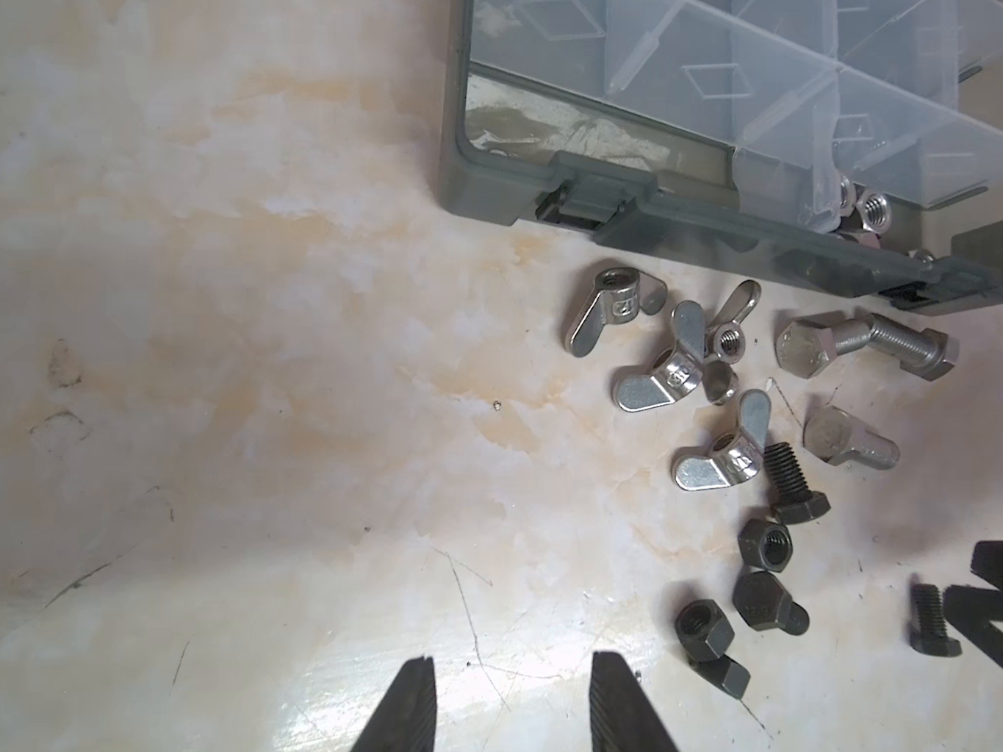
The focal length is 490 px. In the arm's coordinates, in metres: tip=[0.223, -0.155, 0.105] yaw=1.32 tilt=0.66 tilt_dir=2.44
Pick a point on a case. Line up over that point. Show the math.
Case: pixel (673, 222)
Where the gripper would land: (425, 586)
Gap right in the image ≈ 0.083 m
Gap up in the image ≈ 0.124 m
Image right, in the arm's axes = (cos(yaw), sin(yaw)) = (cos(1.32), sin(1.32)) = (0.248, 0.969)
Image up, in the arm's axes = (-sin(yaw), cos(yaw)) = (-0.969, 0.248)
Move = gap right × image right + gap up × image up = 0.083 × (0.248, 0.969) + 0.124 × (-0.969, 0.248) = (-0.100, 0.111) m
New position = tip + move = (0.223, -0.155) + (-0.100, 0.111) = (0.123, -0.044) m
Length of the move = √((-0.100)² + 0.111²) = 0.149 m
Lined up already (within 0.02 m)? 0.149 ≥ 0.02, so no
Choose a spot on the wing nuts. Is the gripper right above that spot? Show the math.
Wing nuts: pixel (617, 306)
Where the gripper would land: (425, 586)
Gap right in the image ≈ 0.072 m
Gap up in the image ≈ 0.101 m
Image right, in the arm's axes = (cos(yaw), sin(yaw)) = (cos(1.32), sin(1.32)) = (0.248, 0.969)
Image up, in the arm's axes = (-sin(yaw), cos(yaw)) = (-0.969, 0.248)
Move = gap right × image right + gap up × image up = 0.072 × (0.248, 0.969) + 0.101 × (-0.969, 0.248) = (-0.080, 0.095) m
New position = tip + move = (0.223, -0.155) + (-0.080, 0.095) = (0.143, -0.060) m
Length of the move = √((-0.080)² + 0.095²) = 0.124 m
Lined up (within 0.02 m)? 0.124 ≥ 0.02, so no
